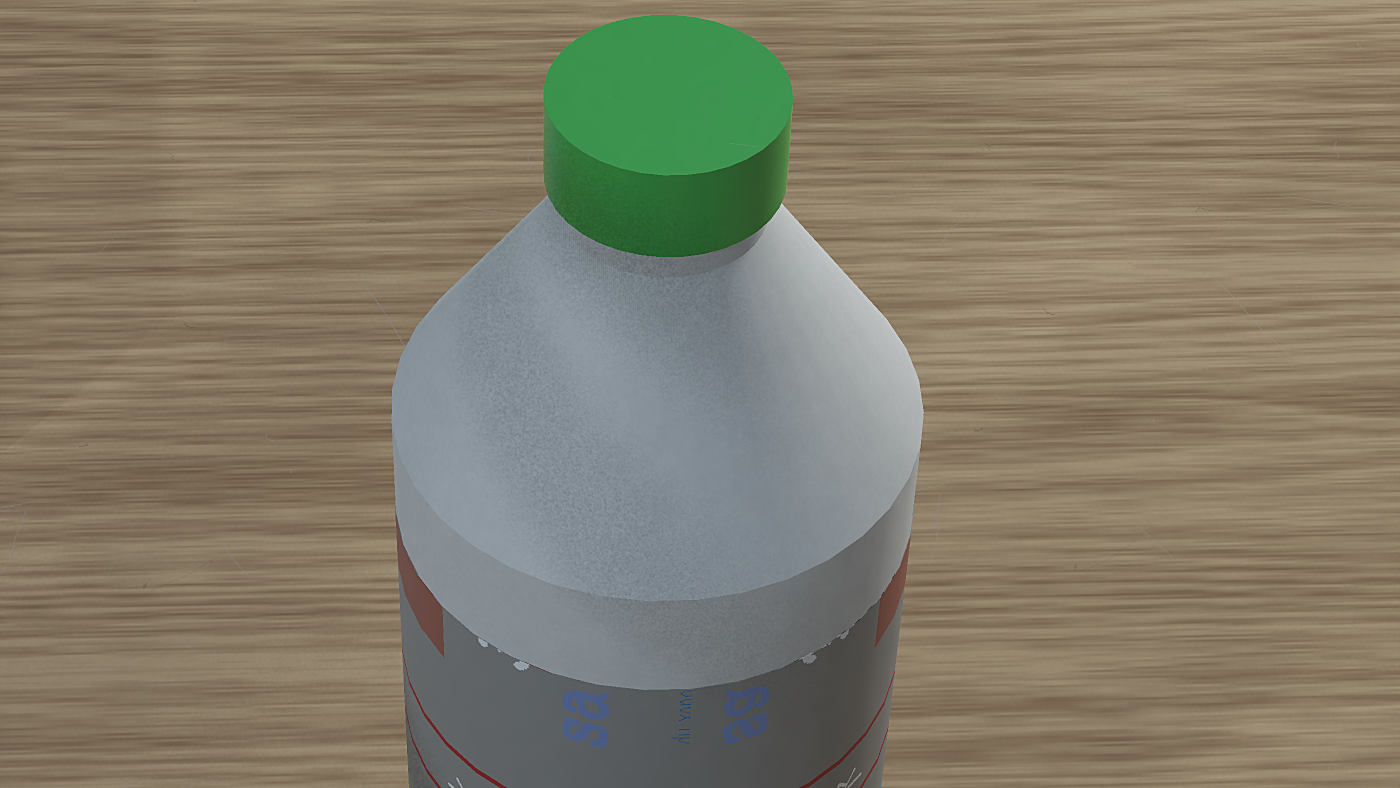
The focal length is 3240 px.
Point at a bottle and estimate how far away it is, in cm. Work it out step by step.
Location: (654, 456)
Edges: (392, 401), (921, 401)
Apparent span = 921 - 392 = 529 px
Physical span ≈ 6.9 cm
Depth = focal length · physical span / apparent span = 3240 · 6.9 / 529 = 42.3 cm
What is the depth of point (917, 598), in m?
0.56
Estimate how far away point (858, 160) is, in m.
0.65
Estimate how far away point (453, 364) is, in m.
0.41
